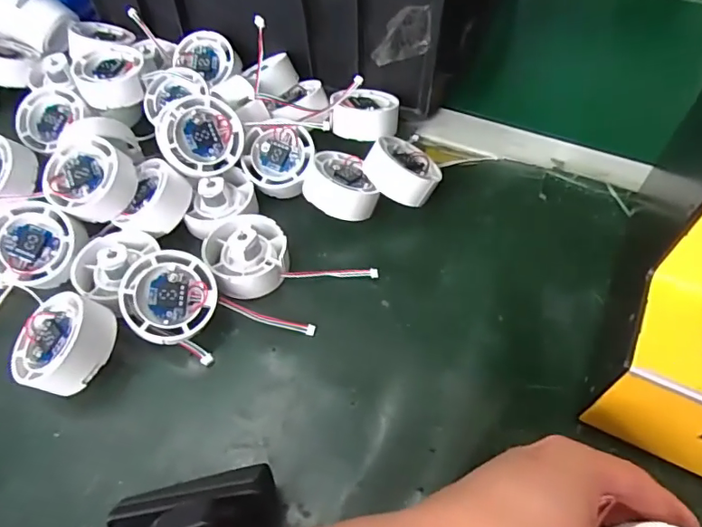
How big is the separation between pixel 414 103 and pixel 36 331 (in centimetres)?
31.8

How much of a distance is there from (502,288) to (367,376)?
107mm

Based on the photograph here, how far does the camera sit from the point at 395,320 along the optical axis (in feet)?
1.10

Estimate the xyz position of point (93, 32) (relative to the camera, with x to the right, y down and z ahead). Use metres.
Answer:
(-0.222, -0.200, 0.452)

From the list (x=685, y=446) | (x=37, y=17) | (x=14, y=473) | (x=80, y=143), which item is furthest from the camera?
(x=37, y=17)

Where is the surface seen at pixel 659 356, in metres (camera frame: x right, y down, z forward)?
(0.140, 0.042, 0.230)

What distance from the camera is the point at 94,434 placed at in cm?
31.0

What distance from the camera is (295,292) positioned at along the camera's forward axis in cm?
35.7

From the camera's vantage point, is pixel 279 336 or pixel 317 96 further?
pixel 317 96

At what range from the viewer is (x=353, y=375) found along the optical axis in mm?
314

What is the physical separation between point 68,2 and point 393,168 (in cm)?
34.7

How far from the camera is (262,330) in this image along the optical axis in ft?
1.10

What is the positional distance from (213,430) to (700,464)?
0.26 m

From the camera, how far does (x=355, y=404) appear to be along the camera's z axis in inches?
11.98

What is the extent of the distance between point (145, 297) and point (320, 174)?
0.453 ft

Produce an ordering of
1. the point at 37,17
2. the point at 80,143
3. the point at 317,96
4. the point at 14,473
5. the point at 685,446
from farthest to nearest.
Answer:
the point at 37,17 > the point at 317,96 > the point at 80,143 > the point at 14,473 > the point at 685,446

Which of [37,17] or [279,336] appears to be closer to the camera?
[279,336]

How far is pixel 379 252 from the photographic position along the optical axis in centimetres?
37.3

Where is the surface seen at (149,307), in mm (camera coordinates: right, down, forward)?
(-120, 26, 316)

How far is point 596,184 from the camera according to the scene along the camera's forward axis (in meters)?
0.38

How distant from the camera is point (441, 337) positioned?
32.2 centimetres

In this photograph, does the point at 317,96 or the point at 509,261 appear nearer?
the point at 509,261

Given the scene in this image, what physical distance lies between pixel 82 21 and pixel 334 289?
35.8 centimetres
